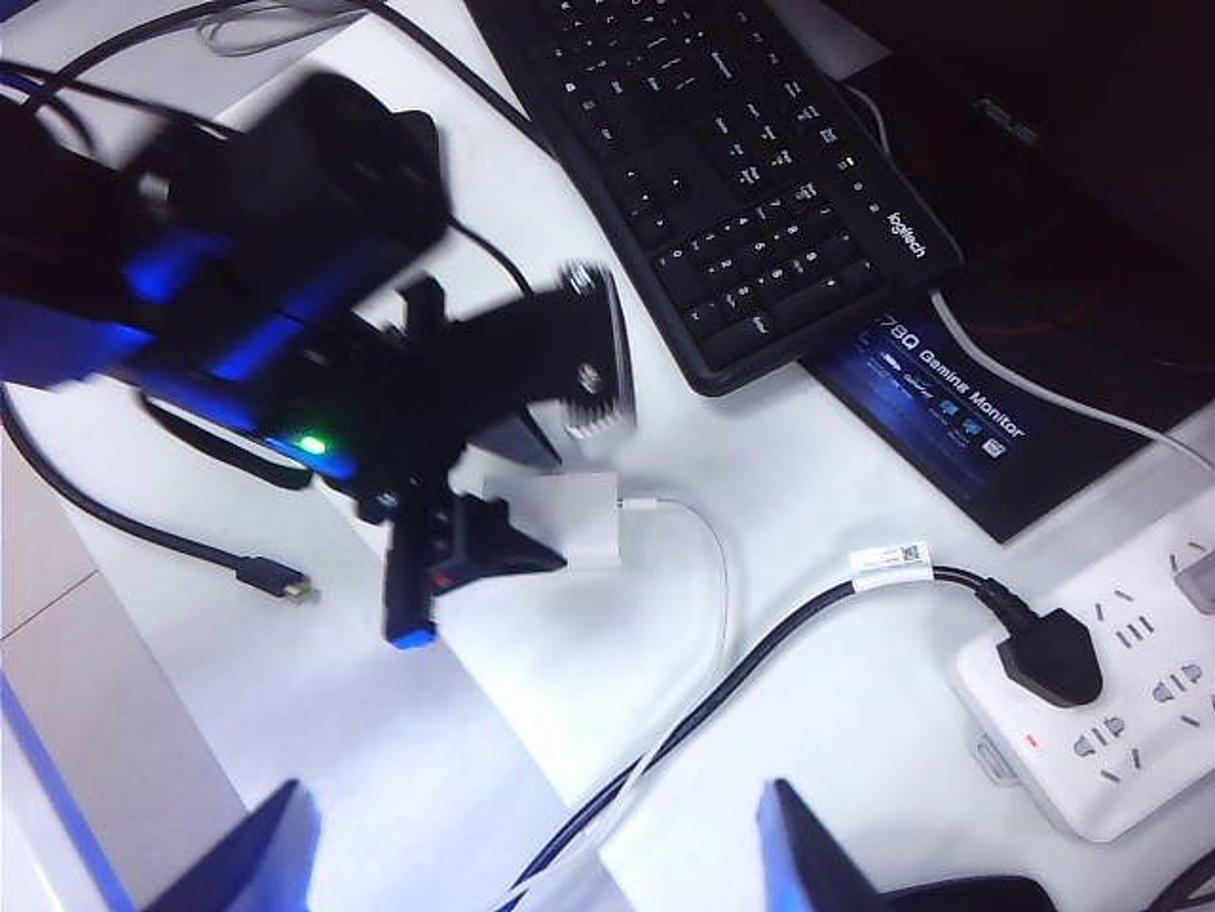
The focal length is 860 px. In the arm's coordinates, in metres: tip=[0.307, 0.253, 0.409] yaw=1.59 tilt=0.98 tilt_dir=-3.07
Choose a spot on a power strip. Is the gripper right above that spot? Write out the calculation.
Power strip: pixel (1122, 703)
Going straight down, the gripper lands at: (654, 835)
Offset right in the image ≈ 0.197 m
Offset up in the image ≈ 0.054 m
Image right, in the arm's axes = (cos(yaw), sin(yaw)) = (cos(1.59), sin(1.59)) = (-0.019, 1.000)
Image up, in the arm's axes = (-sin(yaw), cos(yaw)) = (-1.000, -0.019)
Move = offset right × image right + offset up × image up = 0.197 × (-0.019, 1.000) + 0.054 × (-1.000, -0.019) = (-0.058, 0.196) m
Goal = tip + move = (0.307, 0.253) + (-0.058, 0.196) = (0.249, 0.449) m
Length of the move = √((-0.058)² + 0.196²) = 0.204 m
Lined up (within 0.02 m)? 0.204 ≥ 0.02, so no
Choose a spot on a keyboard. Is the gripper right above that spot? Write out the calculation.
Keyboard: pixel (739, 170)
Going straight down, the gripper lands at: (654, 835)
Offset right in the image ≈ 0.046 m
Offset up in the image ≈ 0.333 m
Image right, in the arm's axes = (cos(yaw), sin(yaw)) = (cos(1.59), sin(1.59)) = (-0.019, 1.000)
Image up, in the arm's axes = (-sin(yaw), cos(yaw)) = (-1.000, -0.019)
Move = offset right × image right + offset up × image up = 0.046 × (-0.019, 1.000) + 0.333 × (-1.000, -0.019) = (-0.334, 0.040) m
Goal = tip + move = (0.307, 0.253) + (-0.334, 0.040) = (-0.027, 0.293) m
Length of the move = √((-0.334)² + 0.040²) = 0.336 m
Lined up (within 0.02 m)? 0.336 ≥ 0.02, so no
